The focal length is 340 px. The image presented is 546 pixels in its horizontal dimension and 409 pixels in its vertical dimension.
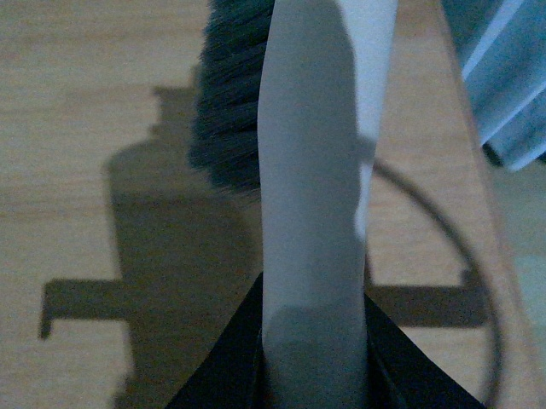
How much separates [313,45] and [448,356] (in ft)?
0.425

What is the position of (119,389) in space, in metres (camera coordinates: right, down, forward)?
(-0.062, 0.073, 0.136)

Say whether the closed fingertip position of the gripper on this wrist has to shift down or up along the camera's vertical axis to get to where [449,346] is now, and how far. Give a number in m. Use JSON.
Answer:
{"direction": "down", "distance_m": 0.034}

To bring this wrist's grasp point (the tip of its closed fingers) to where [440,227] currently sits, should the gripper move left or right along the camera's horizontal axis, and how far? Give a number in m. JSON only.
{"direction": "right", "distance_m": 0.067}

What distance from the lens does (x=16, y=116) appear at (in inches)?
6.96

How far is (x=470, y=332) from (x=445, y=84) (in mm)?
120

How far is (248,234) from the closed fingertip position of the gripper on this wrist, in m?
0.057

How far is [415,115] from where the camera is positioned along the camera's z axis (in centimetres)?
16.8

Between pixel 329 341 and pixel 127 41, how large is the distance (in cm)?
19.5

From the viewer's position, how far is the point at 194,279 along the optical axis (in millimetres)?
149

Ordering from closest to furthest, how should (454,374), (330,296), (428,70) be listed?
(330,296) < (454,374) < (428,70)

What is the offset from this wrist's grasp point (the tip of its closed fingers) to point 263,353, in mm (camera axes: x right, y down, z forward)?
(-10, 9, -27)

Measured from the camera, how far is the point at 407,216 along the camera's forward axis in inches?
5.99

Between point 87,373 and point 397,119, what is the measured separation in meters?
0.180

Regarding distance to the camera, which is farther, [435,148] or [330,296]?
[435,148]

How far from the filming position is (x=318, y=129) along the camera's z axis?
0.233ft

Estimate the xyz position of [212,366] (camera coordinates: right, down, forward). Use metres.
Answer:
(-0.011, 0.030, 0.064)

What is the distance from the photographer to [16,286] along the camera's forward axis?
0.149 metres

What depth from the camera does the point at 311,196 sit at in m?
0.070

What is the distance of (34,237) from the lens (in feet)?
0.512

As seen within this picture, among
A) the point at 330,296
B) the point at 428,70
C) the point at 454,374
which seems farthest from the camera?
the point at 428,70

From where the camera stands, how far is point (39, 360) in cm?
14.0

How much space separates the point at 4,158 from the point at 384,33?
0.609 ft

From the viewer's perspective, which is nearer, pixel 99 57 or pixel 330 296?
pixel 330 296

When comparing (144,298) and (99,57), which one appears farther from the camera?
(99,57)

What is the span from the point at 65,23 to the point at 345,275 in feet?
0.724

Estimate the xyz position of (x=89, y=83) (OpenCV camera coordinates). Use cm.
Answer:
(-9.9, -6.7, 18.2)
